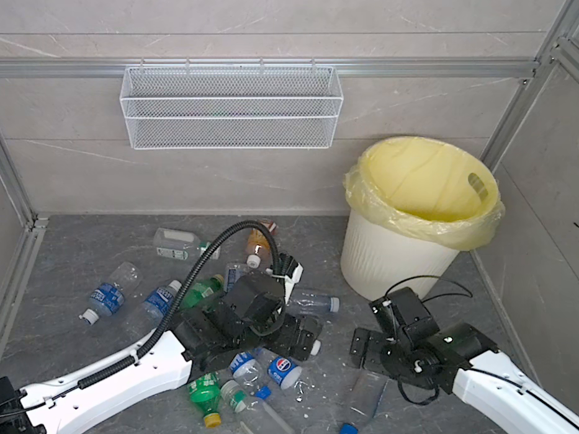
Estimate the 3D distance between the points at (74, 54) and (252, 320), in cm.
69.2
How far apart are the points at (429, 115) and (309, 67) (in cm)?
32.4
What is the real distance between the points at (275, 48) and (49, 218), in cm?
74.1
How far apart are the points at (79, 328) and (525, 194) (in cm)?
105.5
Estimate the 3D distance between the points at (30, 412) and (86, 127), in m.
0.781
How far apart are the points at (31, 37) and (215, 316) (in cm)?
70.2
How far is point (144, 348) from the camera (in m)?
0.517
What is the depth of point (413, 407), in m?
0.897
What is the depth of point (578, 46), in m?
0.857
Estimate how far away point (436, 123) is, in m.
1.053
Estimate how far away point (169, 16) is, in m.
0.871
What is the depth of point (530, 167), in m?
1.002
